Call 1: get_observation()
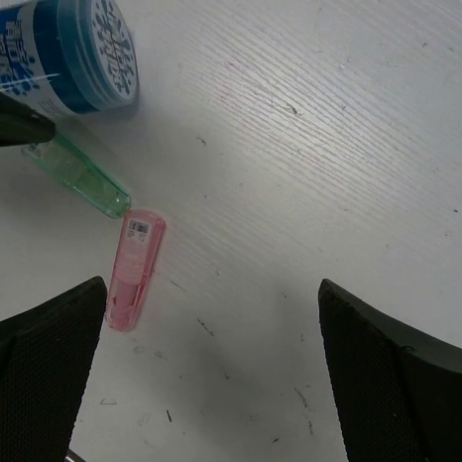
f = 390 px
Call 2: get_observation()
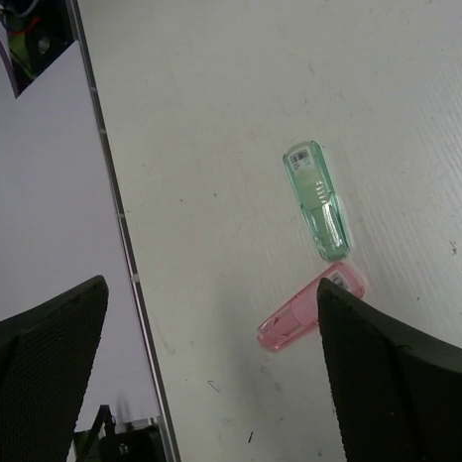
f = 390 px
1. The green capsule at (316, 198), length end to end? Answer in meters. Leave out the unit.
0.085
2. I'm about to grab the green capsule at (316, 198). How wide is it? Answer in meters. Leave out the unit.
0.025
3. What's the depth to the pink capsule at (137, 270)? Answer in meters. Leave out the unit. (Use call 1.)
0.258
